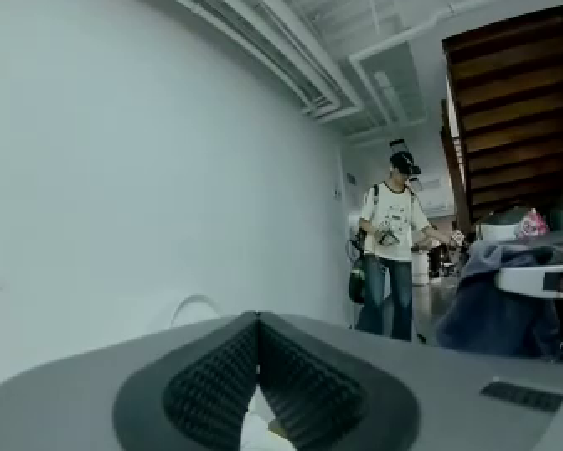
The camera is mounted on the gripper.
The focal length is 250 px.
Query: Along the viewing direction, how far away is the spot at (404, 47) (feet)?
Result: 5.4 feet.
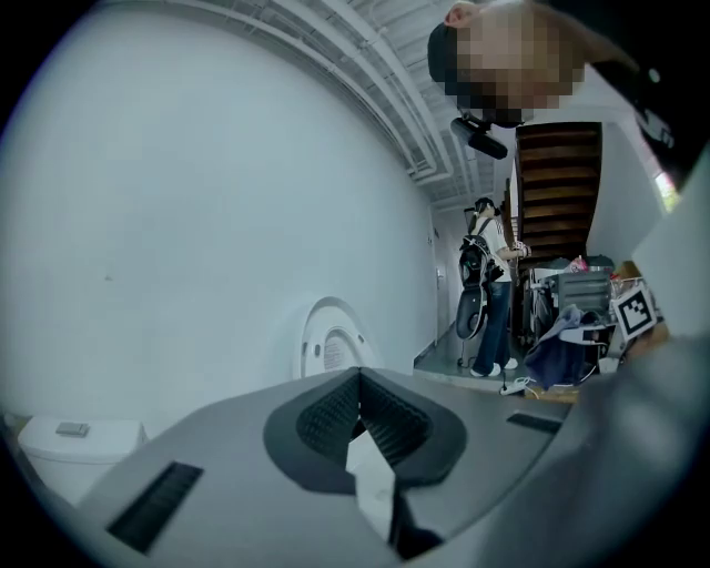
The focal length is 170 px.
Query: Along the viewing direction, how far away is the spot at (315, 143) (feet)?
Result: 2.4 feet.
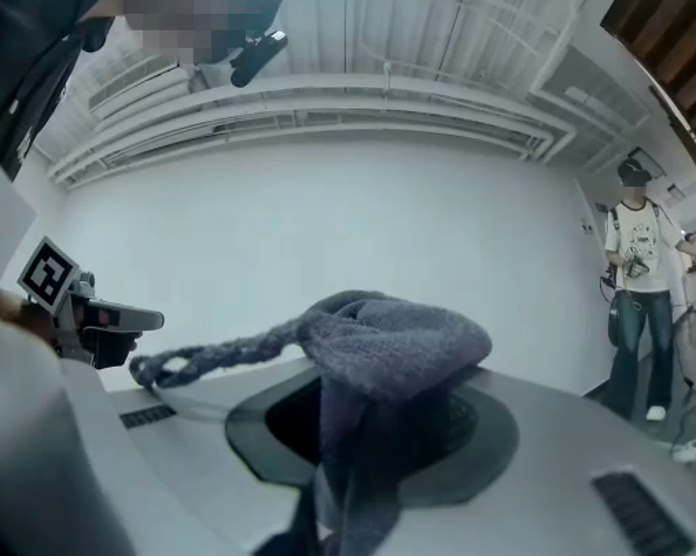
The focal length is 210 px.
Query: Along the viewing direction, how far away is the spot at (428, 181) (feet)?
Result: 4.3 feet.
